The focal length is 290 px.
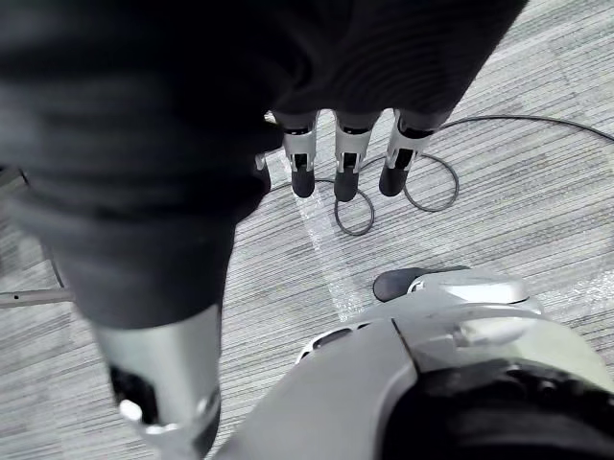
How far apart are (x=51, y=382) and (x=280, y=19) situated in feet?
3.507

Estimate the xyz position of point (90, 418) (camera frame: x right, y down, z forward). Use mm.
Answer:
(-537, 457, 738)

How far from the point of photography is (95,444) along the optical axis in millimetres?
732

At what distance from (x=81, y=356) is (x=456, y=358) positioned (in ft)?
3.068

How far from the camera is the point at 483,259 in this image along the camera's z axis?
0.543m

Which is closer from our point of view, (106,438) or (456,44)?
(456,44)

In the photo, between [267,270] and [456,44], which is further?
[267,270]

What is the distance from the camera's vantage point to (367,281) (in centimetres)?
58.7

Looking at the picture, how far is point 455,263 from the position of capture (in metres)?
0.555

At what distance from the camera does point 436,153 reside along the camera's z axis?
0.565 m

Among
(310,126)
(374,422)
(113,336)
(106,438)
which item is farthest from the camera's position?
(106,438)

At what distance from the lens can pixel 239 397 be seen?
2.129 feet

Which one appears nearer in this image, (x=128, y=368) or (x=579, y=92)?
(x=128, y=368)

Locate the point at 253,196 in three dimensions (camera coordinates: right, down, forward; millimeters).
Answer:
(-10, -10, 62)

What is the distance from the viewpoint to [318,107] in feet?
0.284

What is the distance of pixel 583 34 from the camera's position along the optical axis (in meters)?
0.511

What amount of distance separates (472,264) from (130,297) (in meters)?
0.608

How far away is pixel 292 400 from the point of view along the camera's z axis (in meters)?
0.104

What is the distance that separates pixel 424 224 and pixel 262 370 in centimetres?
45.9

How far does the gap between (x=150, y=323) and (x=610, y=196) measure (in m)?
0.726

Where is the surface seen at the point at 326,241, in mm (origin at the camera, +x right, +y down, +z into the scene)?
(57, 0, 606)

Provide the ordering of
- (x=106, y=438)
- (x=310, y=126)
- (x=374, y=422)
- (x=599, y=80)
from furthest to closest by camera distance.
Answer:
(x=106, y=438) → (x=599, y=80) → (x=310, y=126) → (x=374, y=422)

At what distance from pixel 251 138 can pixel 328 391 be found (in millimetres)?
88
